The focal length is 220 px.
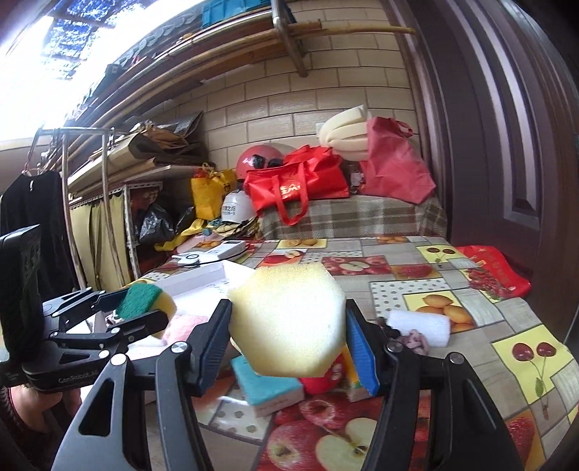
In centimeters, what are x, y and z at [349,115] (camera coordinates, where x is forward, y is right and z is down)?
(69.9, 22.9, -47.6)

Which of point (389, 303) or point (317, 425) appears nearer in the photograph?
point (317, 425)

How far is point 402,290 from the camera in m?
0.34

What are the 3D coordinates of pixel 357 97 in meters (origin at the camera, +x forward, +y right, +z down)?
(0.894, 0.347, -0.730)

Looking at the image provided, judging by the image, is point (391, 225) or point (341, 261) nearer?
point (341, 261)

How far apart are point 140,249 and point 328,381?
116.8cm

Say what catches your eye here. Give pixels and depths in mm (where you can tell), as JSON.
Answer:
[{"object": "teal sponge", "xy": [266, 386], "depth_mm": 157}, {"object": "fruit-pattern cloth", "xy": [452, 290], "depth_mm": 297}, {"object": "pale yellow foam sponge", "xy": [290, 319], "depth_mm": 107}, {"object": "red bag", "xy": [496, 272]}, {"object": "white foam roll", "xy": [420, 328]}]

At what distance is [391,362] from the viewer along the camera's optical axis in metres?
0.07

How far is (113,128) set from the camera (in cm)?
66.2

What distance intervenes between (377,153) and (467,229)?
42.3 centimetres

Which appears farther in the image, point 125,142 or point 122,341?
point 125,142

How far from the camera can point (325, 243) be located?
639mm

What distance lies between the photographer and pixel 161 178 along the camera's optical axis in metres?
1.01

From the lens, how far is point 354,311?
102 mm

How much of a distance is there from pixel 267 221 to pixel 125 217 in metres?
0.75

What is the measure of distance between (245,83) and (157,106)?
71.0cm

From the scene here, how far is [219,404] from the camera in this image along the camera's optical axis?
163 mm

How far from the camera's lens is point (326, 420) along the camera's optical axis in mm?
141
